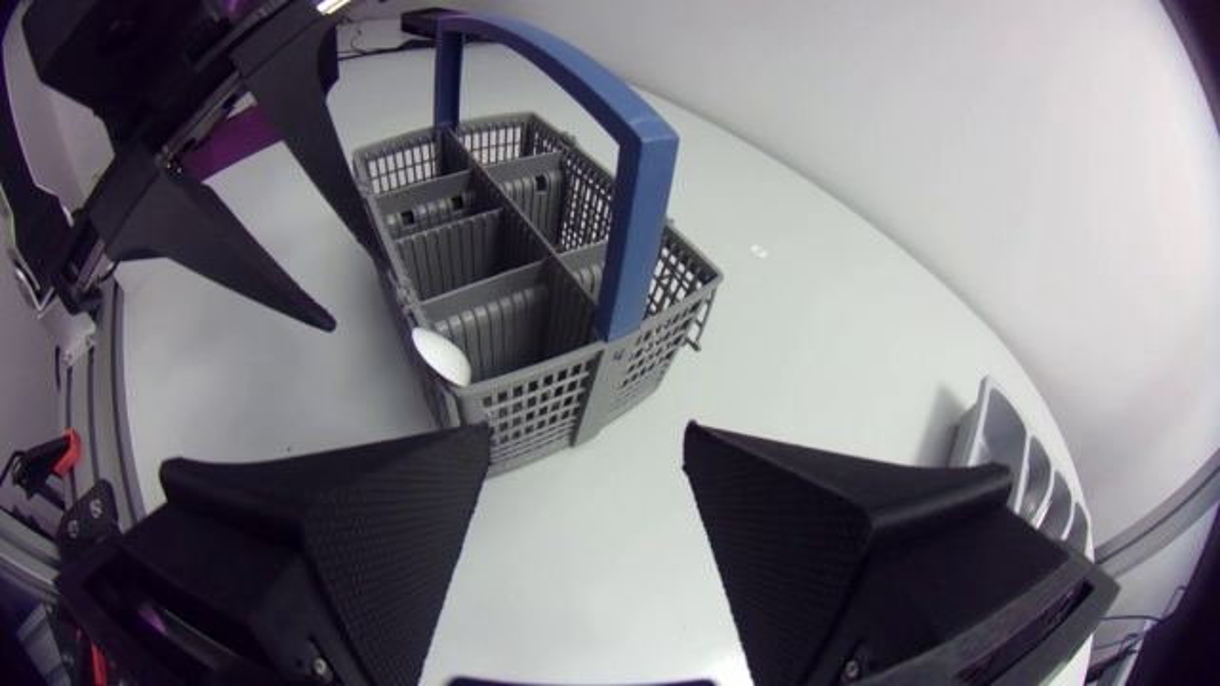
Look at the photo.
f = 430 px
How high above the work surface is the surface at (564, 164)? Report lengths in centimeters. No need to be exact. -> It's 10 cm up.
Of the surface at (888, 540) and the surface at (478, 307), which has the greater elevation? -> It's the surface at (888, 540).
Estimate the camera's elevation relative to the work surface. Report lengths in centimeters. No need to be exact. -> It's 26 cm up.
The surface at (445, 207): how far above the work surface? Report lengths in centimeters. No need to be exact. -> It's 9 cm up.
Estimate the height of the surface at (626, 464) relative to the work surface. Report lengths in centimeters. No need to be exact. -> It's 0 cm up.
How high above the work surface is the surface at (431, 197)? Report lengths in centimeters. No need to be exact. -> Its height is 10 cm.
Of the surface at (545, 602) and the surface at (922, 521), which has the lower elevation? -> The surface at (545, 602) is lower.
